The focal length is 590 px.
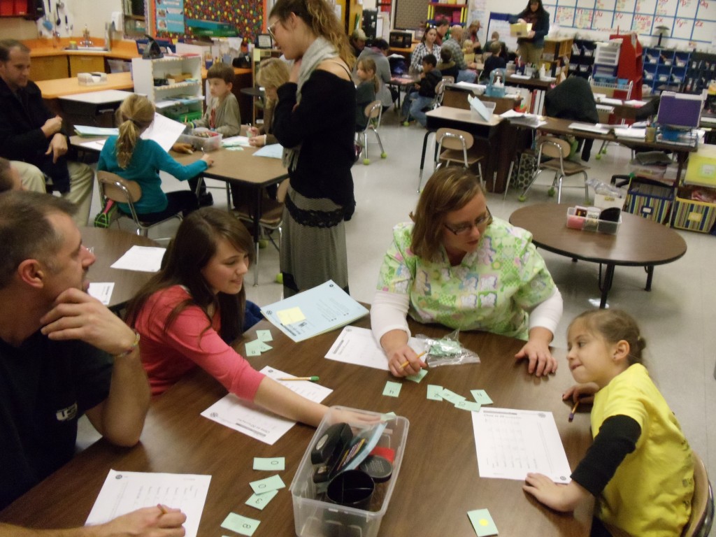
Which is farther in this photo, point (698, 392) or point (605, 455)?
point (698, 392)

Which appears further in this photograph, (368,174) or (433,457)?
(368,174)

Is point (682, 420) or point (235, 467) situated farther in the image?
point (682, 420)

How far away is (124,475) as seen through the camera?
1225 mm

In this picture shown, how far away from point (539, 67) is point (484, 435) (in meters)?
7.99

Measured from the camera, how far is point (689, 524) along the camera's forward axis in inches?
50.2

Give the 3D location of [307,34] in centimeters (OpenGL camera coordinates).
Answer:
(-20, 92, -231)

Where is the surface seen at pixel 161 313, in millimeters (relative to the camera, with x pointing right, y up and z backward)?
(-532, -122, -1588)

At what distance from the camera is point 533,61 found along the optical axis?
28.4 ft

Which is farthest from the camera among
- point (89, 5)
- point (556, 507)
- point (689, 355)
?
point (89, 5)

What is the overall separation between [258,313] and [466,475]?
38.7 inches

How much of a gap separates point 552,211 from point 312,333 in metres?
2.69

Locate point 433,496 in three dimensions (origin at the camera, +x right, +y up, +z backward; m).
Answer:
(0.16, -0.48, -1.22)

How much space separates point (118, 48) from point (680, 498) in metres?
8.42

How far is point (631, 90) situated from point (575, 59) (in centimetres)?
226

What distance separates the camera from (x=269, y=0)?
7727 mm

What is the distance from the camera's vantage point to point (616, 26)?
34.3ft

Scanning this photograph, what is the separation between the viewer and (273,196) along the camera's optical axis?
4.43 meters

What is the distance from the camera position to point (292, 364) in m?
1.67

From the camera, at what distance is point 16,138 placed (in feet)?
12.3

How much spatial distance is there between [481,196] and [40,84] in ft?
17.9

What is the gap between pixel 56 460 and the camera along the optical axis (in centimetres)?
136

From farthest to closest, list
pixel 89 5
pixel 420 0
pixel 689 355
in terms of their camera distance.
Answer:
pixel 420 0 > pixel 89 5 > pixel 689 355
